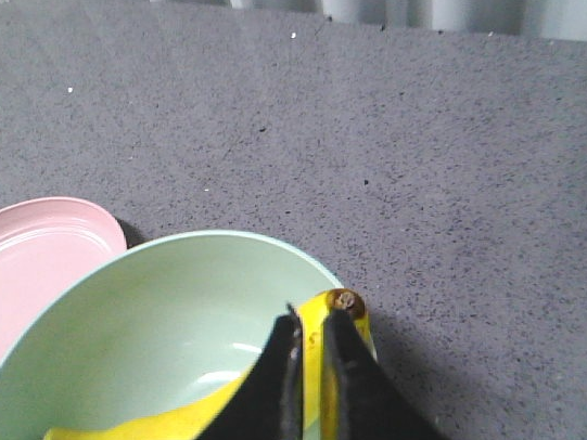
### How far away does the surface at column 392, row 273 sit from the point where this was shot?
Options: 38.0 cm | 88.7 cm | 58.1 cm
38.0 cm

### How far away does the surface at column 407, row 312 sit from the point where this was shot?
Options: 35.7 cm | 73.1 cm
35.7 cm

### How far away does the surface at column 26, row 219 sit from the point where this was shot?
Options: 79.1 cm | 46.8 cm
46.8 cm

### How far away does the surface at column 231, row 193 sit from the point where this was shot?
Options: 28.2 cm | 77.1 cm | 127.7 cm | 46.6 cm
46.6 cm

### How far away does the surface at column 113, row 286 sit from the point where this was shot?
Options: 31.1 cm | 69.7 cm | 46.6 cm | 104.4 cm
31.1 cm

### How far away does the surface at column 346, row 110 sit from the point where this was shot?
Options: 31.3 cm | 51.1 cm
51.1 cm

